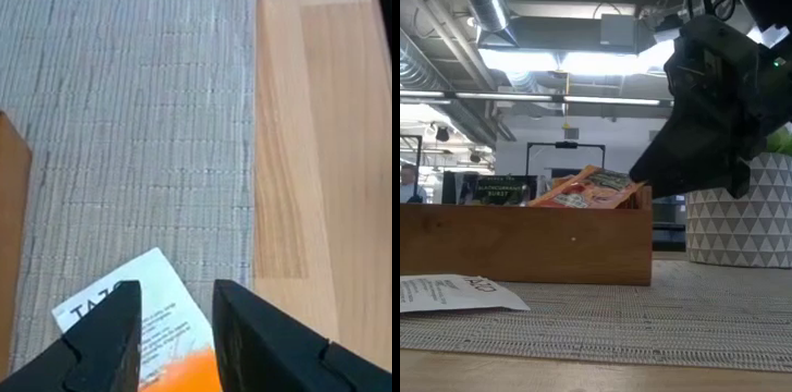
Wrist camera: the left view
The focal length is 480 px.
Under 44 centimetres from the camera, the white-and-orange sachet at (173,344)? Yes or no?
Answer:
yes
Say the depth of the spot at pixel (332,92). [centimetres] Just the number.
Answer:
30.7
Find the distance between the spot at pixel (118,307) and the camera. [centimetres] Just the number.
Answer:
8.5
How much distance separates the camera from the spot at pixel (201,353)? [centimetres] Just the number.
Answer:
23.9
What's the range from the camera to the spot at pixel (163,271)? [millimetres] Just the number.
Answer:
256
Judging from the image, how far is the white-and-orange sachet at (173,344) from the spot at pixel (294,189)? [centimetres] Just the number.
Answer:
11.1
